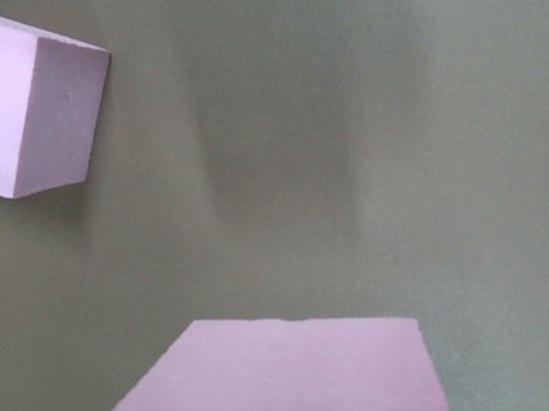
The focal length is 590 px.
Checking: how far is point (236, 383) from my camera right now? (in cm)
It's roughly 12.6 cm from the lens.

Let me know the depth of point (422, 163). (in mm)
Estimated at 266 mm.

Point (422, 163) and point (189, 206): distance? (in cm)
The distance is about 11.3 cm.

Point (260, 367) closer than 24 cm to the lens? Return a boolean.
True

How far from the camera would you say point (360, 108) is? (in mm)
266 mm from the camera.

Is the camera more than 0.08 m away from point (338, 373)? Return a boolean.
True

